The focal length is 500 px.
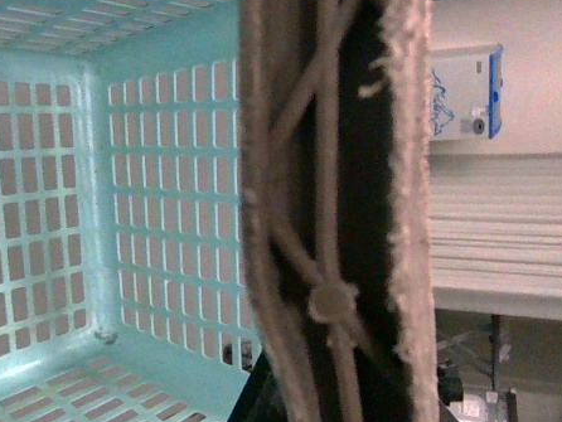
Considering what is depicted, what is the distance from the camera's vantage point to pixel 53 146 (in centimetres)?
32.7

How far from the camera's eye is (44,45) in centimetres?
29.9

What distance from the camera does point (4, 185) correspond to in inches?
12.06

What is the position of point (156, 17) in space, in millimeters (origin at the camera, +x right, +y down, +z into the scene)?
(-66, -103, 263)

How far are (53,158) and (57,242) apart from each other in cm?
5.8

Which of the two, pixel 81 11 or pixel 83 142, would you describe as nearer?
pixel 81 11

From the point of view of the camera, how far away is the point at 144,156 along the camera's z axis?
0.321 metres

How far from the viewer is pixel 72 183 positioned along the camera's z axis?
341mm

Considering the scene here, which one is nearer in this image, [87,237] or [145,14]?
[145,14]

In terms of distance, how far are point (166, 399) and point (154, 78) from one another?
0.200 m

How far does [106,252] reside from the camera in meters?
0.359

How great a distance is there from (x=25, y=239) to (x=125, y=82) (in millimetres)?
121

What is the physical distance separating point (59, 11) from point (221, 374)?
218 mm

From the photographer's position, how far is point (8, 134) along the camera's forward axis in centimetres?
30.3

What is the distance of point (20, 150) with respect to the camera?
31.1 centimetres

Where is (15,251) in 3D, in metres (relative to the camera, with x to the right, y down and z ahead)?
(-0.171, 0.026, 0.317)

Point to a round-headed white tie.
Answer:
[332,305]
